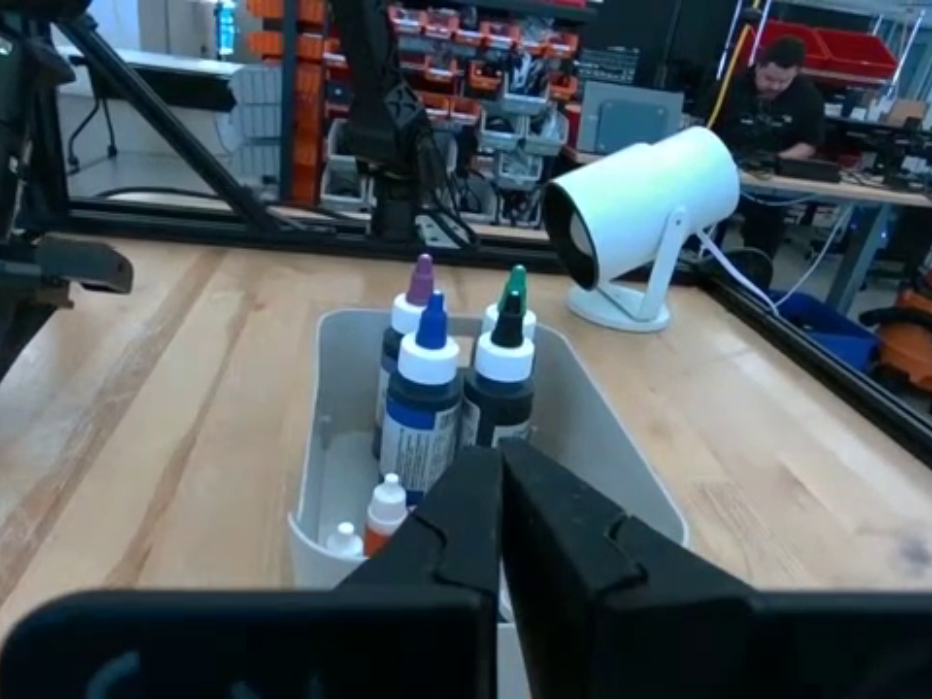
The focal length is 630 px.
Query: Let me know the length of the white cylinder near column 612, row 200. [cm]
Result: From one end to the other, the white cylinder near column 612, row 200 is roughly 17.3 centimetres.
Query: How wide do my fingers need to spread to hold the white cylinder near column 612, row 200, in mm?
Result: Edge to edge, the white cylinder near column 612, row 200 spans 86 millimetres.
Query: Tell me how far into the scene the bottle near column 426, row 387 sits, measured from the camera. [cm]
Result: The range from the camera to the bottle near column 426, row 387 is 29.1 centimetres.
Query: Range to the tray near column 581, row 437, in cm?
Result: Measured from the camera, the tray near column 581, row 437 is 32.0 centimetres away.
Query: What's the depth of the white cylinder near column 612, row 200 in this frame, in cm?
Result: From the viewpoint of this photo, the white cylinder near column 612, row 200 is 53.7 centimetres away.
